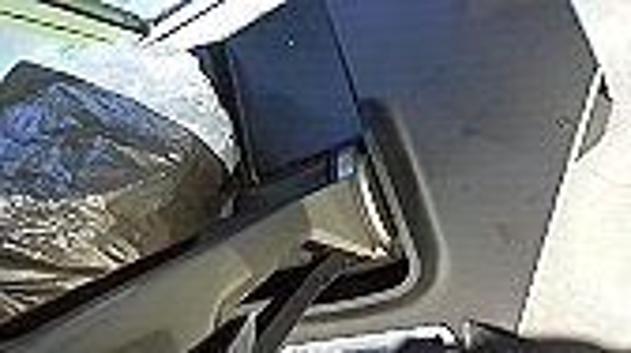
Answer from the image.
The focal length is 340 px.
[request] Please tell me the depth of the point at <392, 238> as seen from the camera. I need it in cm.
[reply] It's about 34.8 centimeters away.
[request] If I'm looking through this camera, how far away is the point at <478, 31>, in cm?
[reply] The depth is 35.2 centimeters.
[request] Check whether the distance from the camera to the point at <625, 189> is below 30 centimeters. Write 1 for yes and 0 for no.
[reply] 0
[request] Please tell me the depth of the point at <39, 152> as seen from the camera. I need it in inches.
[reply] That's 11.7 inches.
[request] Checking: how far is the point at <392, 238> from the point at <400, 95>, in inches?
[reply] 6.2 inches
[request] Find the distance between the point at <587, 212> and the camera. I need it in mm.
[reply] About 563 millimeters.
